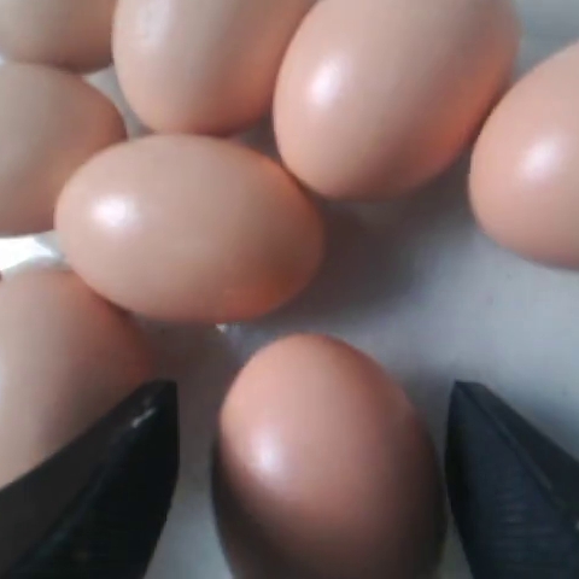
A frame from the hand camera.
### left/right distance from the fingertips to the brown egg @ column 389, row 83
Right by 13 millimeters.

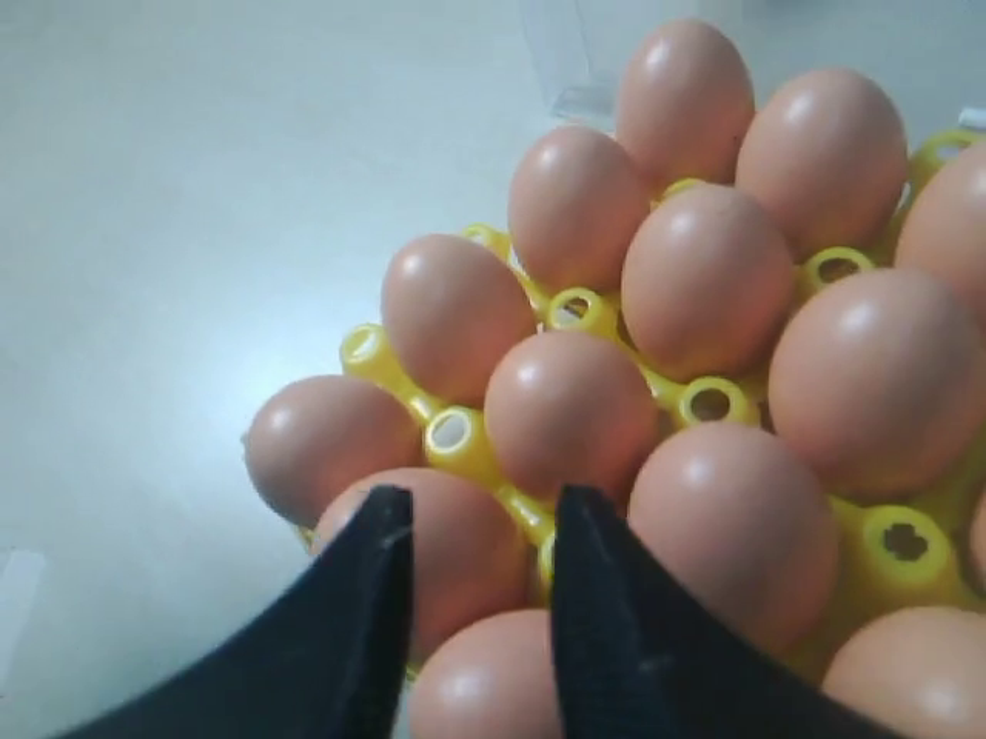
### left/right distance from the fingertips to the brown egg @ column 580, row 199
Right by 27 millimeters.

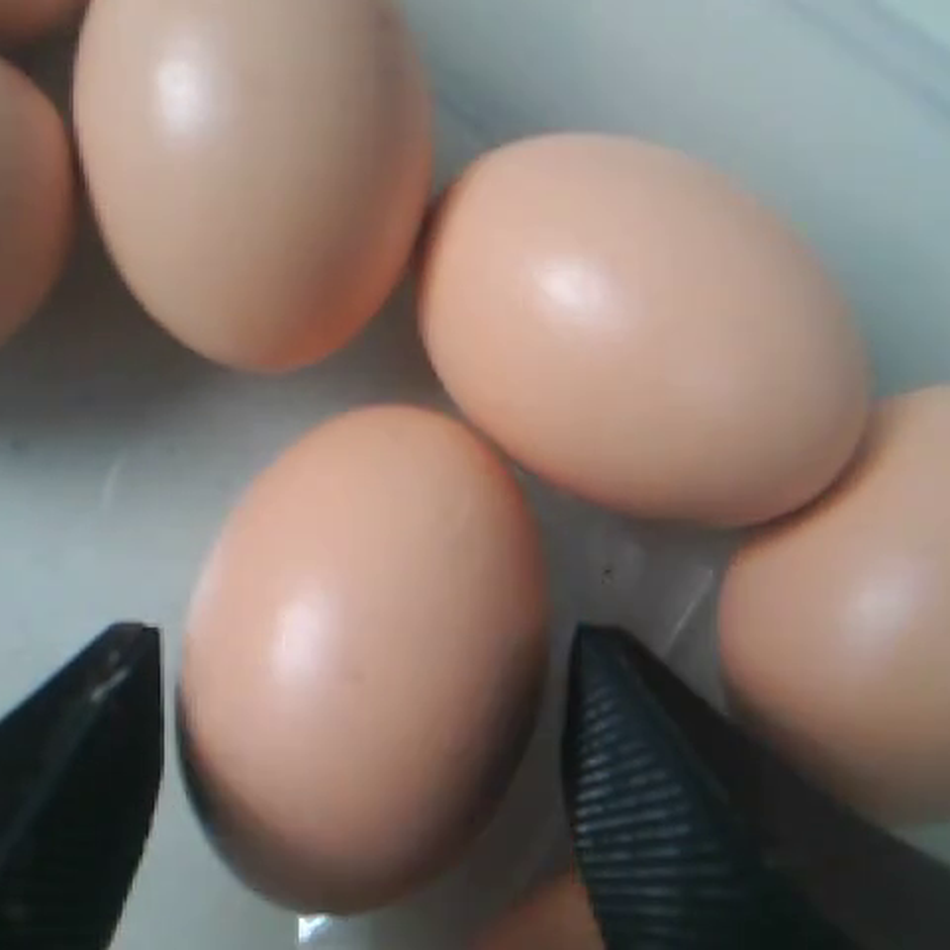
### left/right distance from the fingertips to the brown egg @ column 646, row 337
Right by 30 millimeters.

